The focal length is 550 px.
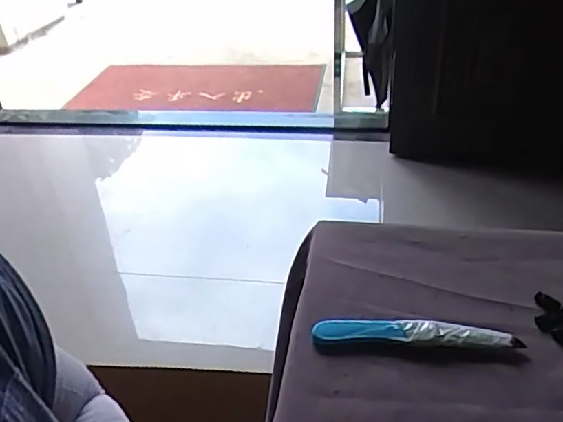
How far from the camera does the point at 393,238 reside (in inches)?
22.25

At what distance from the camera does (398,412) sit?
1.324ft

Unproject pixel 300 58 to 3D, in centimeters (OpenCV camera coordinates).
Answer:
(9.6, -77.0, 277.3)

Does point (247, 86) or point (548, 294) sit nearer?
point (548, 294)

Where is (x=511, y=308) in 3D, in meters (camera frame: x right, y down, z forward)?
(0.197, 0.084, 0.471)

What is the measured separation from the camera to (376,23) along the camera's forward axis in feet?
5.353

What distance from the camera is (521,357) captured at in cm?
43.0

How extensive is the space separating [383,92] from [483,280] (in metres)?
1.624

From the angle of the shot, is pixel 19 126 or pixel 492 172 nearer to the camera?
pixel 492 172

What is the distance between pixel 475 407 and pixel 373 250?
19.4cm

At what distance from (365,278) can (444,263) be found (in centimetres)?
8.1

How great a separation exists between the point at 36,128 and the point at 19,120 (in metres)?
0.060

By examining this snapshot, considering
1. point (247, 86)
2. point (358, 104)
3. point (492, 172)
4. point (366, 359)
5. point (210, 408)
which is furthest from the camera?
point (247, 86)

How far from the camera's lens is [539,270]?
509 millimetres

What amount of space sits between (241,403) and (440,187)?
1161mm

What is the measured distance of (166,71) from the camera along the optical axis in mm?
2515

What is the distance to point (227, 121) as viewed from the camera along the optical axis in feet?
6.200

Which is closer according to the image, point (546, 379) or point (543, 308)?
point (546, 379)

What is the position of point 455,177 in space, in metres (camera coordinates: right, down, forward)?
(0.514, -0.099, 1.621)

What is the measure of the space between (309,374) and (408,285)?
0.131m

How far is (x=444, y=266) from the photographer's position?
0.531 m

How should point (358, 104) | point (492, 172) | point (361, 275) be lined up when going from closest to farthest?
point (361, 275)
point (492, 172)
point (358, 104)

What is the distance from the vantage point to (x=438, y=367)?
0.432m
